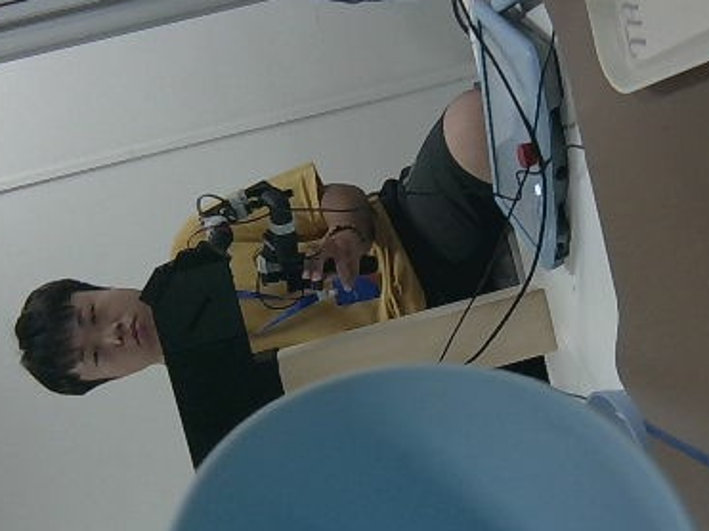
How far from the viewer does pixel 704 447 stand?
566mm

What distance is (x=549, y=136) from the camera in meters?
0.985

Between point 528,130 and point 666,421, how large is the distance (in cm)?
46.9

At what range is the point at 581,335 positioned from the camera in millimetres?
1124

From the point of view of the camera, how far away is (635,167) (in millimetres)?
564

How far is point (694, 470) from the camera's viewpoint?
0.592 m

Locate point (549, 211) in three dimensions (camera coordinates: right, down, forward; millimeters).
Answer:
(229, -64, 1040)

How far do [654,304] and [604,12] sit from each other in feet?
0.635

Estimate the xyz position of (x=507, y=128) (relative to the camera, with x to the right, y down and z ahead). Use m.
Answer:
(0.194, -0.173, 1.130)

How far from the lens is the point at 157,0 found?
620 mm

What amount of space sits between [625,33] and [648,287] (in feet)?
0.558

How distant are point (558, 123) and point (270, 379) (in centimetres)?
53.1

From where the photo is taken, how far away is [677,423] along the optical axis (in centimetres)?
60.0

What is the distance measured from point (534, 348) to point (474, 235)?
11.85 inches

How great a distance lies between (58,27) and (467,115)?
810 millimetres

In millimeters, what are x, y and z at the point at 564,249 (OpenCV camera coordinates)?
(257, -20, 1082)

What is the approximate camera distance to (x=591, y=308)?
41.45 inches

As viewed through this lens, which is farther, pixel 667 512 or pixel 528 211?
pixel 528 211

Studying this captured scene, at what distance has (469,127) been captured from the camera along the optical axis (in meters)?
1.328
